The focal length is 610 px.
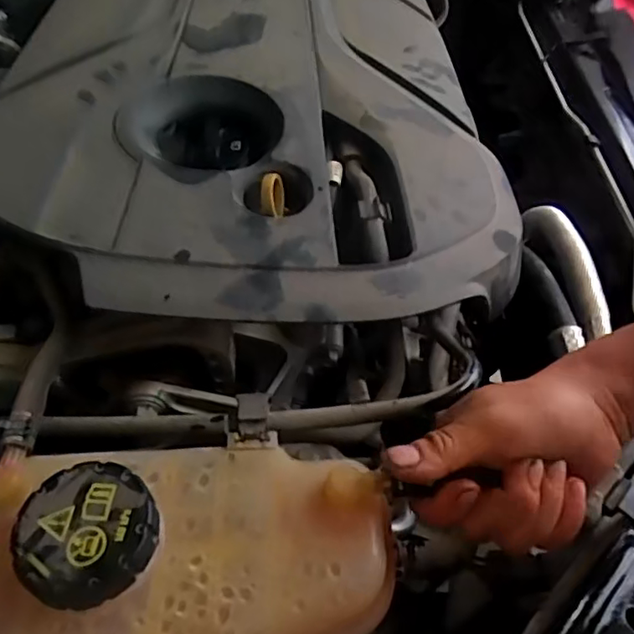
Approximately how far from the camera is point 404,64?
0.554 metres

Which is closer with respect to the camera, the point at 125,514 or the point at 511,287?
the point at 125,514

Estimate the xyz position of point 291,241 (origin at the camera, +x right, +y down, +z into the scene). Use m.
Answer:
(-0.018, -0.052, 0.414)

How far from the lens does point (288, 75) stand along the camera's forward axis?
520 mm

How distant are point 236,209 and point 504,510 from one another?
25.6 centimetres

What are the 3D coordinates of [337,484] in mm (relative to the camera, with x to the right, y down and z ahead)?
(11, 89, 326)

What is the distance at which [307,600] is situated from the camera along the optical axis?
12.02 inches

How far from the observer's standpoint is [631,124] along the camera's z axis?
2.188ft

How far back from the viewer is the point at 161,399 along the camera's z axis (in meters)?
0.420

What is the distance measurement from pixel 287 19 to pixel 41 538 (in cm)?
48.6

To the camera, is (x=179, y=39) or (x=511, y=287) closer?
(x=511, y=287)

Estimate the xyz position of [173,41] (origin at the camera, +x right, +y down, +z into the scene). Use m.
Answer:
(-0.127, -0.245, 0.533)

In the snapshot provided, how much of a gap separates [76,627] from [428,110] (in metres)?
0.447

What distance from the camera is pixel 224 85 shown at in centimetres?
51.0

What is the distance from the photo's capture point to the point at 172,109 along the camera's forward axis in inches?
19.84

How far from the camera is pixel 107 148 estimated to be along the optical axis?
46.0 centimetres

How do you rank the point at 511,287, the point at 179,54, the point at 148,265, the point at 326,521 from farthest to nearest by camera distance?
1. the point at 179,54
2. the point at 511,287
3. the point at 148,265
4. the point at 326,521

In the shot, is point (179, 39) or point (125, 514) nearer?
point (125, 514)

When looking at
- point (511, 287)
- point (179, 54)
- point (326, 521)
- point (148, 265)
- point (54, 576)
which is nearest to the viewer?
point (54, 576)

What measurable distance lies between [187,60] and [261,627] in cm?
44.0

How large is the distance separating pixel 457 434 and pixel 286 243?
174mm

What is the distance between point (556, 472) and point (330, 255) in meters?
0.192

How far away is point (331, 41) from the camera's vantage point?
0.560m
